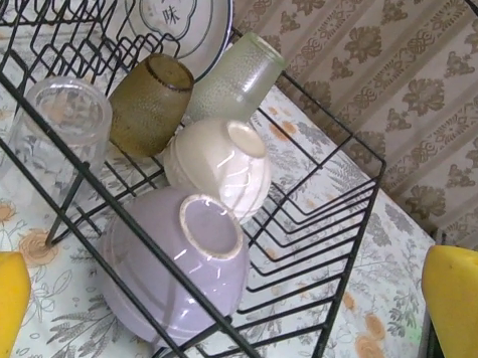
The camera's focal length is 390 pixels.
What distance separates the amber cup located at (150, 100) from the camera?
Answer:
33.9 cm from the camera.
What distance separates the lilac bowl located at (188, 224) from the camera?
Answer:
25.8 cm from the camera.
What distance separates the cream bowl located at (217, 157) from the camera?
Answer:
35.1 cm from the camera.
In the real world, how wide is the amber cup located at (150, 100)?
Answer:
Somewhere near 6.4 cm.
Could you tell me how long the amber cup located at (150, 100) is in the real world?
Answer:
I make the amber cup located at (150, 100) about 9.7 cm.
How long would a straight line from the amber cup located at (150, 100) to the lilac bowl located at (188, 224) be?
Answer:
Looks like 12.5 cm.
